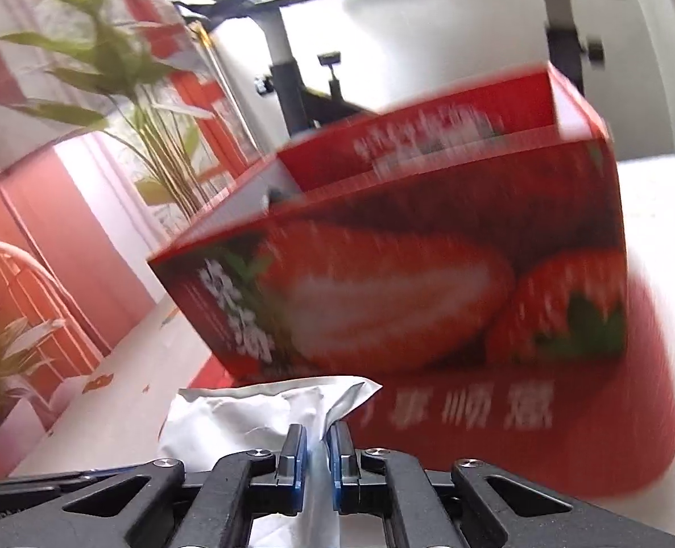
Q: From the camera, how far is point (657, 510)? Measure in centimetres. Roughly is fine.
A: 12 centimeters
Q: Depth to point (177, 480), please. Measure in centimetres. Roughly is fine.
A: 8 centimeters
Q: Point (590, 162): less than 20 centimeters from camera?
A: yes
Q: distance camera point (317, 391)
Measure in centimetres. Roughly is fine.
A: 16 centimeters
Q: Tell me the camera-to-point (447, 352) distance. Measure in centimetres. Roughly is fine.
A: 25 centimeters
